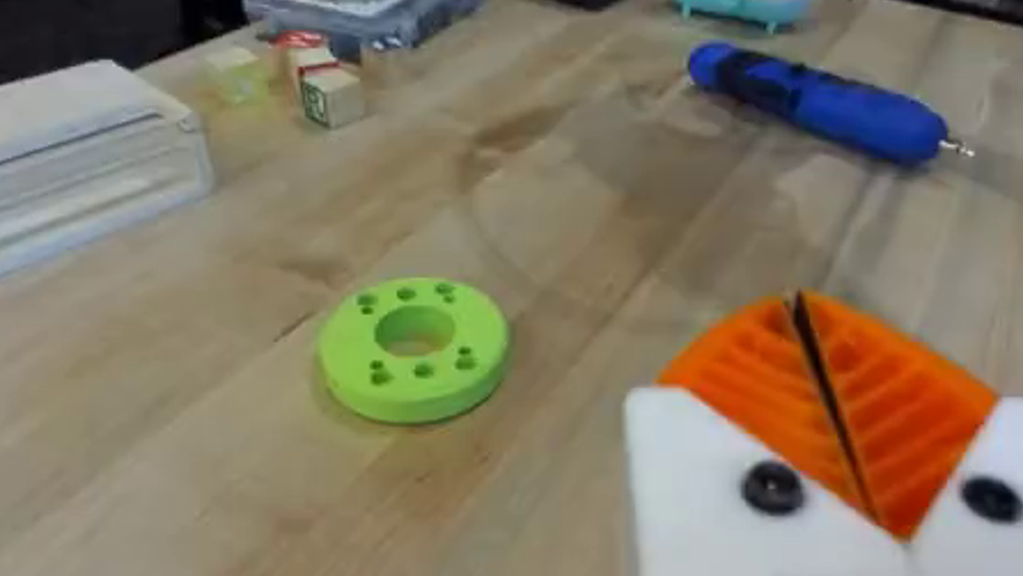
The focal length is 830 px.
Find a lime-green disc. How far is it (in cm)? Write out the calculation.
Pixel: (411, 338)
Endpoints: (317, 351), (505, 351)
Apparent span = 505 - 317 = 188 px
Physical span ≈ 8.6 cm
Depth = focal length × physical span / apparent span = 830 × 8.6 / 188 = 38.0 cm
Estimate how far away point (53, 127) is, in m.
0.462
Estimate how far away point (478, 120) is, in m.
0.614
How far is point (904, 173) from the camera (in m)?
0.592
